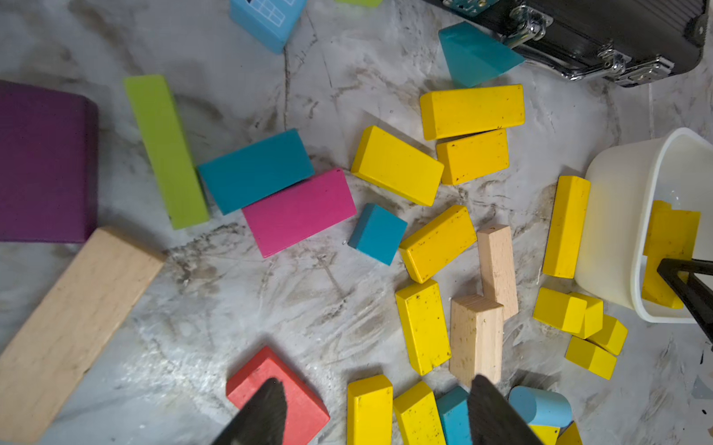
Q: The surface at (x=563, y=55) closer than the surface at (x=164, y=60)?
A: no
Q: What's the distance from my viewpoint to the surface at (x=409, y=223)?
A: roughly 21.7 cm
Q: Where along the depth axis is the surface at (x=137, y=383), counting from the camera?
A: roughly 16.4 cm
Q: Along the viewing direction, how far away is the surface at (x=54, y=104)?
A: roughly 13.1 cm
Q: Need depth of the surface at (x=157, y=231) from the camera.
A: roughly 16.1 cm
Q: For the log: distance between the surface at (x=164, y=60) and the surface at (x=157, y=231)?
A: roughly 8.0 cm
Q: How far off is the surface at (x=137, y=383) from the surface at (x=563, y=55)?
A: roughly 35.9 cm
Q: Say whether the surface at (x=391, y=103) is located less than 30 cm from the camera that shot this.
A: yes
